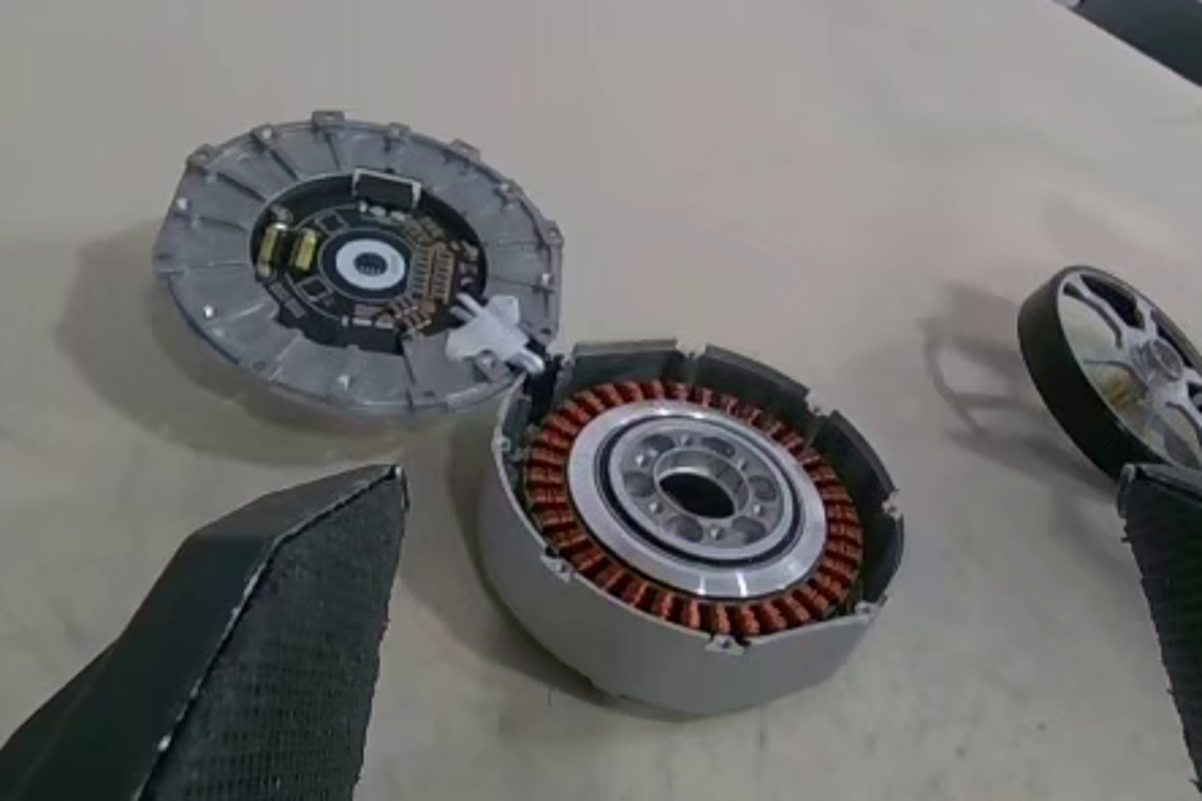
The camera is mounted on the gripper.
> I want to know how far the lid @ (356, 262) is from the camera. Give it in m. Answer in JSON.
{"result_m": 0.224}
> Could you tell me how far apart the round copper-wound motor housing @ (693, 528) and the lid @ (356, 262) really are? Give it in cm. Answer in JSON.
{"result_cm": 9.1}
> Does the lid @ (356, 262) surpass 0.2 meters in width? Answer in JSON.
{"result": false}
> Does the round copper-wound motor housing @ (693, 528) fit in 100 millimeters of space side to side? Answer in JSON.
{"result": true}
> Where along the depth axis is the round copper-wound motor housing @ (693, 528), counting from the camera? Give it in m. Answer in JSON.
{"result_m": 0.205}
